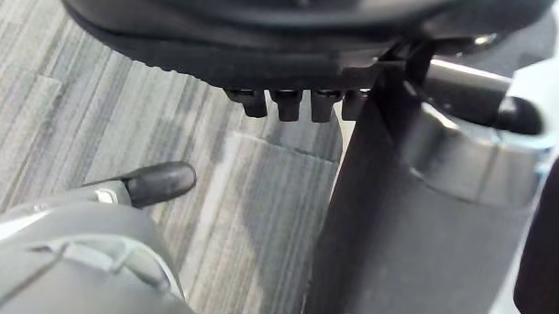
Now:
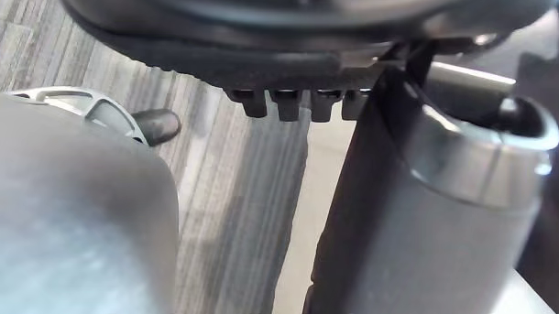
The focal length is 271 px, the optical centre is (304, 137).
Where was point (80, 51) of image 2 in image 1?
[104, 103]
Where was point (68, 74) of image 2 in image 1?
[90, 126]
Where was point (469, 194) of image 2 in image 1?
moved
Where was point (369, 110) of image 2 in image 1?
on the gripper
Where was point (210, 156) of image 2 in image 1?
[223, 209]
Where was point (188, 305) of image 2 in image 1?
out of view
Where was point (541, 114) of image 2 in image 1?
on the gripper
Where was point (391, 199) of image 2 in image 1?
on the gripper
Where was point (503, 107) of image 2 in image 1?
on the gripper
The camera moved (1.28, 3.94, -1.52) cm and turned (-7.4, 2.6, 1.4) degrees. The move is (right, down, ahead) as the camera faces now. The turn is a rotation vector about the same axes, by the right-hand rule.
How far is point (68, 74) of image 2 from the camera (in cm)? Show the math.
In image 1: (90, 126)
Lens distortion: small
Without the rotation = (90, 126) rotated by (7.4, -2.6, -1.4) degrees = (66, 95)
Shift in y = 95 - 74 = 21 px
Pixels from centre = 95 - 137 = -42 px
Depth = (focal length * move down - pixels from centre * move ahead) / shift = (271 * 3.94 - (-42) * (-1.52)) / 21 = (1067.74 - 63.84) / 21 = 1003.9 / 21 = 47.8 cm
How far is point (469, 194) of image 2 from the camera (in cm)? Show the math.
In image 1: it moved, so can't triangulate
Estimated depth: about 4.6 cm
